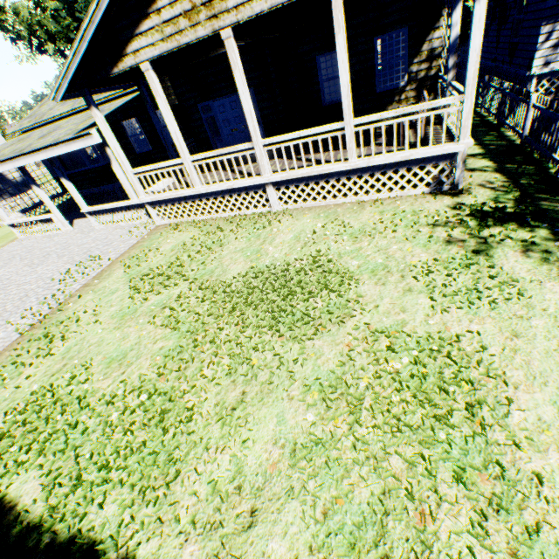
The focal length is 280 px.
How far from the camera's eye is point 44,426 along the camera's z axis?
435 cm

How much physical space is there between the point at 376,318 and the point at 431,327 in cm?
77

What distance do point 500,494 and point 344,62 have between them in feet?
25.0

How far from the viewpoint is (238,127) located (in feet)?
37.5

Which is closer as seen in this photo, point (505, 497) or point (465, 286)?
point (505, 497)

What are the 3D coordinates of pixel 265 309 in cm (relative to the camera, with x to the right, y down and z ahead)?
(-27, 56, 522)

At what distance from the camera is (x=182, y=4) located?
6305mm

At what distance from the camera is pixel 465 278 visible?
15.2 feet

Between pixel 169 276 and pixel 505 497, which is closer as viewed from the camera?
pixel 505 497

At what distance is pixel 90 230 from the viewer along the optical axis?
500 inches

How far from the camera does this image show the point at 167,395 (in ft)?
14.1

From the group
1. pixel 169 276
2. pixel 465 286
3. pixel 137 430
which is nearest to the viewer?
pixel 137 430

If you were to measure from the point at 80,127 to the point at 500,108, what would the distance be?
1478cm

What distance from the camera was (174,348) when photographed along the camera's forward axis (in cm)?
504

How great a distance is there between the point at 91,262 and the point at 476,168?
12278mm

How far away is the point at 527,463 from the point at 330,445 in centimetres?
183

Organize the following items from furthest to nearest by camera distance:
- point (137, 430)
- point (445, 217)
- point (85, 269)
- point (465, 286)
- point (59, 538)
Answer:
point (85, 269)
point (445, 217)
point (465, 286)
point (137, 430)
point (59, 538)

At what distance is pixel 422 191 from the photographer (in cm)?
732

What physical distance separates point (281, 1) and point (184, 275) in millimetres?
6306

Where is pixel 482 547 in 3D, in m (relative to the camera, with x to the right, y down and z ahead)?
(1.65, 2.18, 2.27)

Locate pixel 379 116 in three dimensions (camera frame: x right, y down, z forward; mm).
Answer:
(2366, -3854, 6613)

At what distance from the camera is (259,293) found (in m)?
5.64
